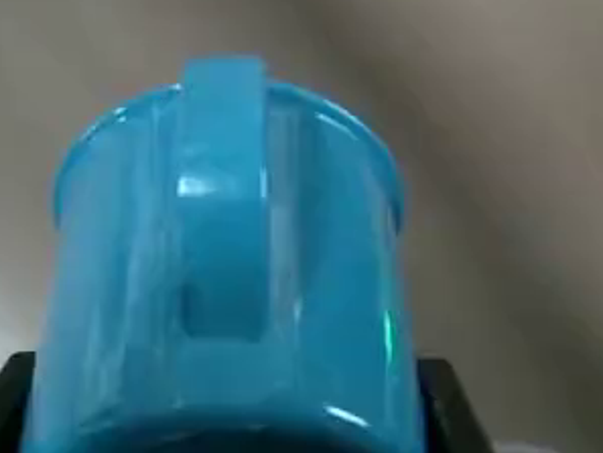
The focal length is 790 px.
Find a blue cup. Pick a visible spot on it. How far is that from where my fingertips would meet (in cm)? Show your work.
Where the fingertips would meet: at (235, 382), depth ≈ 15.6 cm
Blue cup: at (222, 439), depth ≈ 10.6 cm
Ahead = object depth - fingertip depth = 10.6 - 15.6 = -5.0 cm
Right of the fingertips ≈ 0.1 cm
Down from the fingertips ≈ -0.8 cm
Total distance = √(ahead² + right² + down²) = √((-5.0)² + 0.1² + (-0.8)²) = 5.1 cm
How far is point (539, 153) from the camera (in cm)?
58.2
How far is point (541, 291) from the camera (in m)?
0.590
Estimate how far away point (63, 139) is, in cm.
44.9
